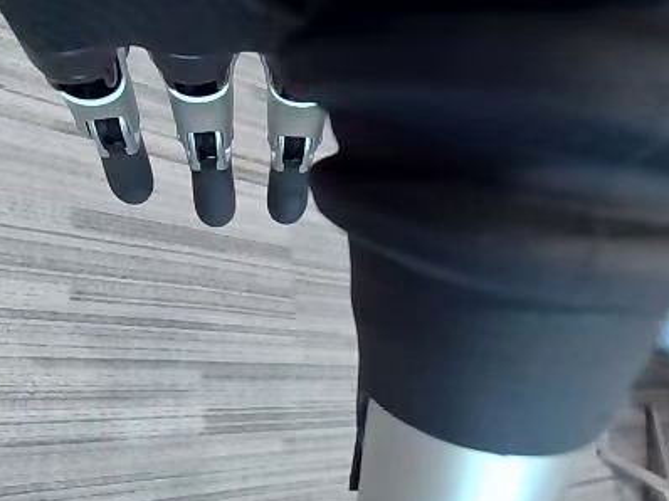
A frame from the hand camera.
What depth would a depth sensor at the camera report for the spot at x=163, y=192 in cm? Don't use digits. sixty-five centimetres
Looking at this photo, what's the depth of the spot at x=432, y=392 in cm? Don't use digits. eight centimetres
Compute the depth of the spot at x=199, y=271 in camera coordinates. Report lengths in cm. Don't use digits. sixty-five centimetres
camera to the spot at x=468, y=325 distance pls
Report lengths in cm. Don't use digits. seven centimetres
